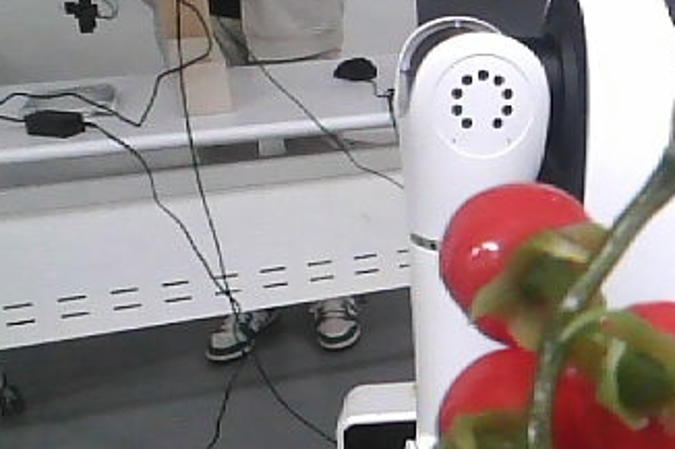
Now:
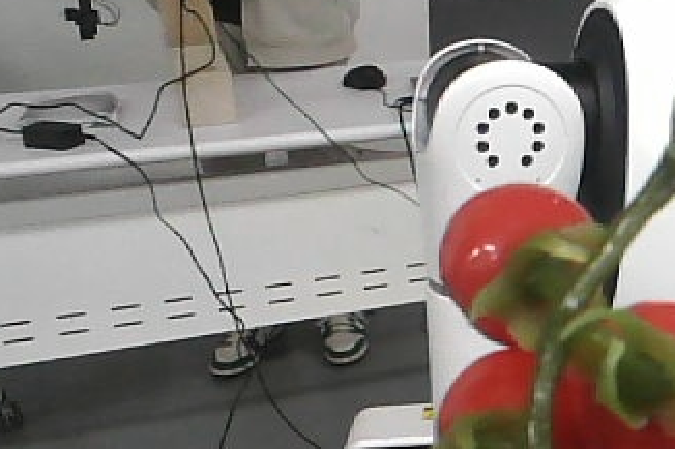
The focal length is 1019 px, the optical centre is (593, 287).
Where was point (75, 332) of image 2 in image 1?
[76, 314]
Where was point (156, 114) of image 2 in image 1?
[154, 103]
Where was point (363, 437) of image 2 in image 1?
[354, 413]
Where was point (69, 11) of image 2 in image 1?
[69, 4]
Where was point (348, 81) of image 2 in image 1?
[340, 73]
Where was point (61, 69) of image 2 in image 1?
[62, 61]
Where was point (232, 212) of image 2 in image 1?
[229, 198]
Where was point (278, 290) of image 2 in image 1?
[272, 275]
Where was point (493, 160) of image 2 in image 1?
[467, 122]
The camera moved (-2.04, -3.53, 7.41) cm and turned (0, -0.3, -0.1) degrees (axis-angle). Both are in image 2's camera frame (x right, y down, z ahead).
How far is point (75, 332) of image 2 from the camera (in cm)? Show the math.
Same point in image 1: (76, 314)
Lens distortion: small
With the camera's turn undone = (76, 314) rotated by (0, 0.3, 0.1) degrees = (83, 313)
Parallax in y = 313 - 332 = -19 px
Pixels from centre = 313 - 287 = 26 px
Depth = (focal length × move down - pixels from centre × move ahead) / parallax = (1019 × (-3.53) - 26 × 7.41) / (-19) = (-3597.07 - 192.66) / (-19) = -3789.73 / (-19) = 199.5 cm
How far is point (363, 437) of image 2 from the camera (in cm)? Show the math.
Same point in image 1: (354, 413)
Lens distortion: small
With the camera's turn undone = (354, 413) rotated by (0, 0.3, 0.1) degrees = (359, 412)
Parallax in y = 412 - 437 = -25 px
Pixels from centre = 412 - 287 = 125 px
Depth = (focal length × move down - pixels from centre × move ahead) / parallax = (1019 × (-3.53) - 125 × 7.41) / (-25) = (-3597.07 - 926.25) / (-25) = -4523.32 / (-25) = 180.9 cm
